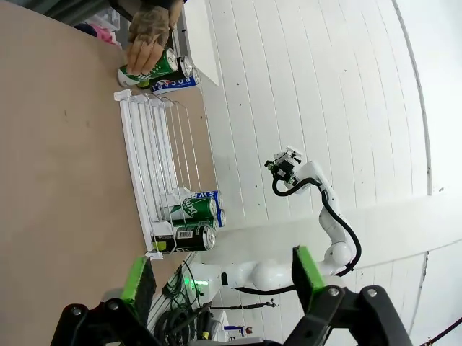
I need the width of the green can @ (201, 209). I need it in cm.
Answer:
4.9 centimetres.
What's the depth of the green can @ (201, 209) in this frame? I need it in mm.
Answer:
610 millimetres.
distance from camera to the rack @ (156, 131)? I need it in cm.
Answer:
67.0 centimetres.
